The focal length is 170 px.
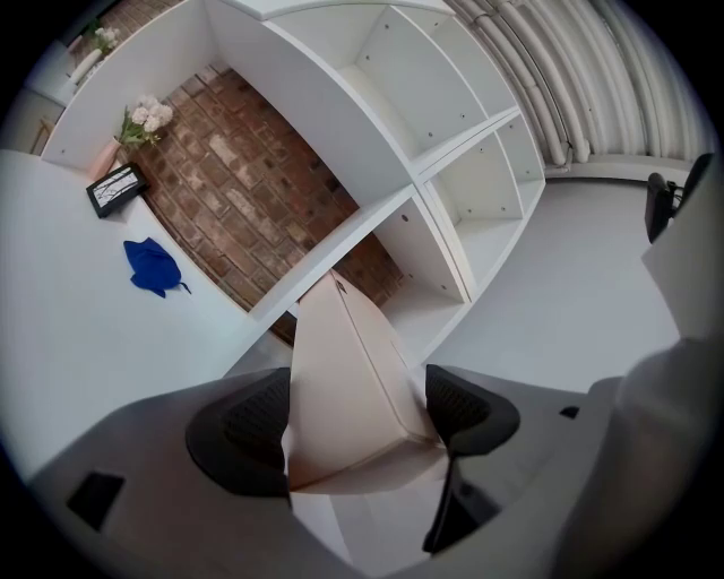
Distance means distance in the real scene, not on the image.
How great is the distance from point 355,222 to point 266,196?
1.040 feet

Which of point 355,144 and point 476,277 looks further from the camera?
point 476,277

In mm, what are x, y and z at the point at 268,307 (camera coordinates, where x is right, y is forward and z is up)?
(-141, 241, -29)

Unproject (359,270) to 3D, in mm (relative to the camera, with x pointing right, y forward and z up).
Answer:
(-7, 561, 56)

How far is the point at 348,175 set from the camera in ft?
1.146

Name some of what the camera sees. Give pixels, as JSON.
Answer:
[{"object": "shelf", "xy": [332, 242]}]

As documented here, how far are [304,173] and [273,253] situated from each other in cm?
24.9

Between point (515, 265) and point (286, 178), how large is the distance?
958 mm

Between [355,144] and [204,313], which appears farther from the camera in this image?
[204,313]

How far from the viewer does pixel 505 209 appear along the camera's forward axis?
389 mm

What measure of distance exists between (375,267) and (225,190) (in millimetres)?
512

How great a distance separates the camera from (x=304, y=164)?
41.4cm

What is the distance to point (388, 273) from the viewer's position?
600mm

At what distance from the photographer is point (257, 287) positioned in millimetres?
461

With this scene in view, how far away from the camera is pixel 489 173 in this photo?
0.349 m

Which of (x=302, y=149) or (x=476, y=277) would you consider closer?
(x=476, y=277)

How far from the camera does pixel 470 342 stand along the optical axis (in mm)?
559

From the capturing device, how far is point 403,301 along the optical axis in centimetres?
47.9
